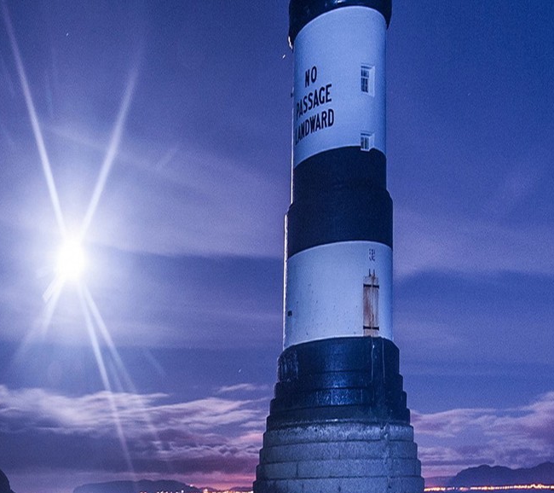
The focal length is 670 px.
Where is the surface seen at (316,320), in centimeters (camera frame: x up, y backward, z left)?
(-212, -1904, -99)

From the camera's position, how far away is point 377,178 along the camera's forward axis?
65.6 feet

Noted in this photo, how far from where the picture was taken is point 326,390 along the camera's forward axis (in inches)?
722

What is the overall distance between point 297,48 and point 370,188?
5170 mm

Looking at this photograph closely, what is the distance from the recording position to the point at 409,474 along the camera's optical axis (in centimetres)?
1839

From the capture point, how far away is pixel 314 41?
833 inches

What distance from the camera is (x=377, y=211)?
19.7 metres

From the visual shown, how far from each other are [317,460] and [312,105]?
10.1 m

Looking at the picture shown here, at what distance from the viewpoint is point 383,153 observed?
20.6 m

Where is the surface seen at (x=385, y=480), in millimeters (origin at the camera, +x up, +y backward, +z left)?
(-6181, -17771, -2774)

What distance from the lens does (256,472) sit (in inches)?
738

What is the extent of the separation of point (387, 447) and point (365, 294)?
4106mm

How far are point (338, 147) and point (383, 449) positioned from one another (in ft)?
27.4

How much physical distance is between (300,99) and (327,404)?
29.9 feet

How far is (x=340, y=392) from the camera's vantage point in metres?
18.2

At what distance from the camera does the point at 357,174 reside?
19.7 metres

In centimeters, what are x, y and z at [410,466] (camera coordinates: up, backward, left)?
(-600, -1844, -350)
